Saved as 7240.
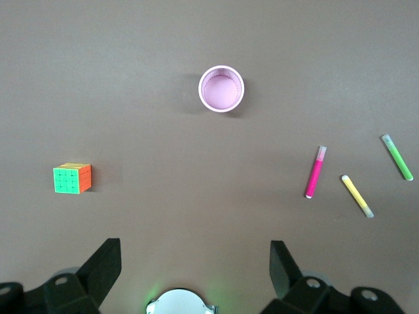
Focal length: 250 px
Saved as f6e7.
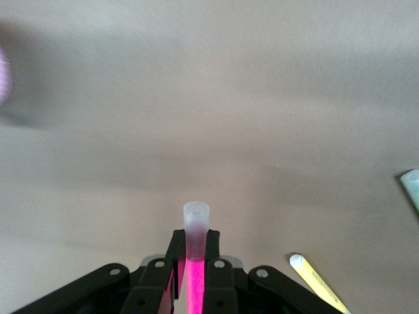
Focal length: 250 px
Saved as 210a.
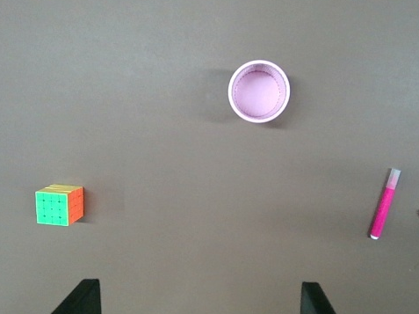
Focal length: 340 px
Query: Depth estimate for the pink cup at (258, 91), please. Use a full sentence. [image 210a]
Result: Looking through the camera, the pink cup at (258, 91) is about 58.3 centimeters away.
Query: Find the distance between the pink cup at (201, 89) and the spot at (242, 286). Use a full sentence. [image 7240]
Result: The distance separating the pink cup at (201, 89) and the spot at (242, 286) is roughly 53.2 centimeters.
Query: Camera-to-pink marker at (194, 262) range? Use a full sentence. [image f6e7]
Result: Seen from the camera, the pink marker at (194, 262) lies at a depth of 15.7 centimeters.
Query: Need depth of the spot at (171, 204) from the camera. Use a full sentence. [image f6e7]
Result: The z-distance from the camera to the spot at (171, 204) is 26.2 centimeters.
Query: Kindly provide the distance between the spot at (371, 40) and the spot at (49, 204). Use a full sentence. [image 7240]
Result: The actual distance between the spot at (371, 40) and the spot at (49, 204) is close to 87.5 centimeters.
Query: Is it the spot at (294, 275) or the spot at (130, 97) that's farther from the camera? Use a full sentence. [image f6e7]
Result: Of the spot at (294, 275) and the spot at (130, 97), the one with the larger depth is the spot at (294, 275).
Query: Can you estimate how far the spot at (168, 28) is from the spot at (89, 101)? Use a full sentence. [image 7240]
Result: The spot at (89, 101) and the spot at (168, 28) are 25.2 centimeters apart.
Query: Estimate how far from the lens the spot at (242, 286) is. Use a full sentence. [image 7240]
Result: The z-distance from the camera to the spot at (242, 286) is 69.1 centimeters.
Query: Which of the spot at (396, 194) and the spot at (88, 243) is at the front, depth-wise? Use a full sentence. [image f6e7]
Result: Of the two, the spot at (396, 194) and the spot at (88, 243), the one nearest the camera is the spot at (396, 194).
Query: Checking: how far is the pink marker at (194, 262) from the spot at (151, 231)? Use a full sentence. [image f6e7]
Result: Measured point to point, the pink marker at (194, 262) and the spot at (151, 231) are 13.7 centimeters apart.
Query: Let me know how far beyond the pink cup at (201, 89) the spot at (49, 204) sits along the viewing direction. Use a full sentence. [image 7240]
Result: The camera's distance to the spot at (49, 204) is greater than its distance to the pink cup at (201, 89) by 15.6 centimeters.
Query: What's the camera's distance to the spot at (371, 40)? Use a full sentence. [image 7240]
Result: Measured from the camera, the spot at (371, 40) is 56.0 centimeters away.
